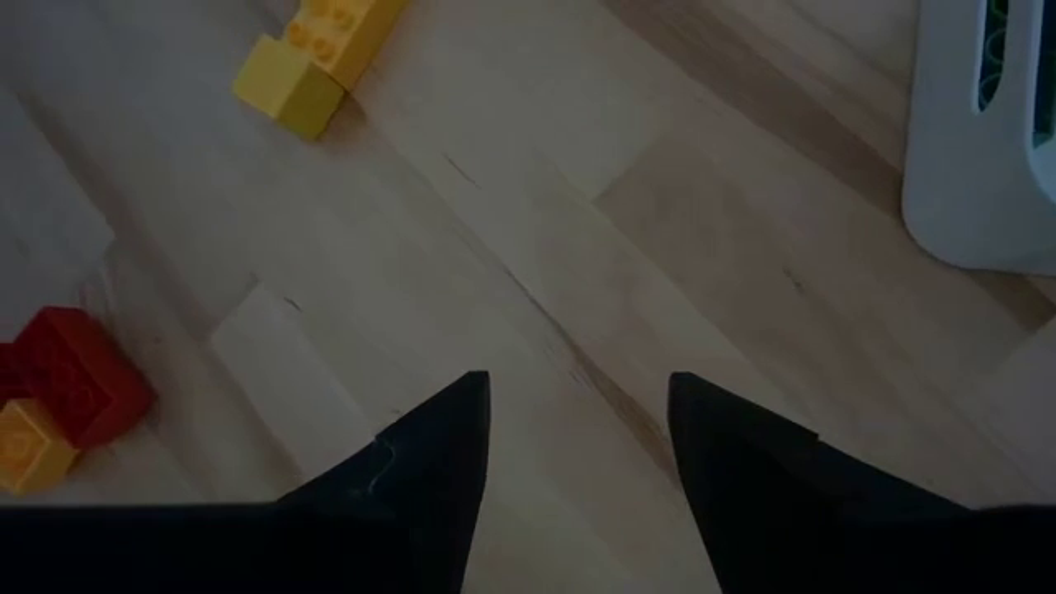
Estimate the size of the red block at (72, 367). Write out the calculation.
Physical size ≈ 6.8 cm
Opposite edges: (34, 319), (123, 431)
Size in pixels = sqrt((123 - 34)^2 + (431 - 319)^2) = 143 px
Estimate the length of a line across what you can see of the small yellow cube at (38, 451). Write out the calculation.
Physical size ≈ 4.1 cm
Opposite edges: (38, 403), (38, 489)
Size in pixels = 489 - 403 = 86 px
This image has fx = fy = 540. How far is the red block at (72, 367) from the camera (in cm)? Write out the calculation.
Distance = focal length * physical size / size in pixels = 540 * 6.8 / 143 = 25.7 cm
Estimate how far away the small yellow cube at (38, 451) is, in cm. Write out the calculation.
Distance = focal length * physical size / size in pixels = 540 * 4.1 / 86 = 25.7 cm
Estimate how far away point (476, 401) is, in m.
0.090
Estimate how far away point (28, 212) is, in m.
0.289
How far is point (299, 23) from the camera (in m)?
0.241
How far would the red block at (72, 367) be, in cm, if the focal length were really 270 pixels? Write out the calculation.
Distance = focal length * physical size / size in pixels = 270 * 6.8 / 143 = 12.8 cm
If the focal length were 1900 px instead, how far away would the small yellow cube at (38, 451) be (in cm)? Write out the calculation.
Distance = focal length * physical size / size in pixels = 1900 * 4.1 / 86 = 90.6 cm
